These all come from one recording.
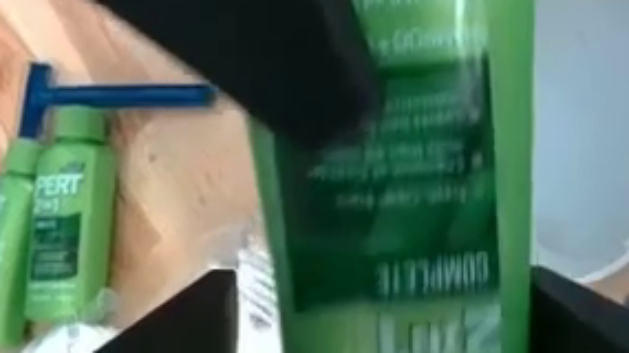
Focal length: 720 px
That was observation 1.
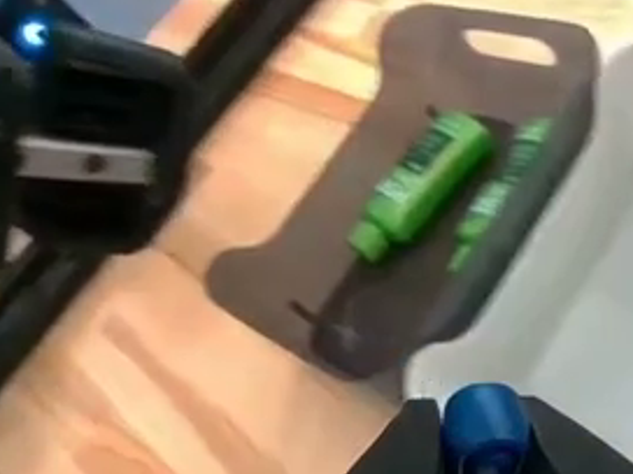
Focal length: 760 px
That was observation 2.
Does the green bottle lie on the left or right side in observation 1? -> left
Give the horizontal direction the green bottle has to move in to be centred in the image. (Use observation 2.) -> left
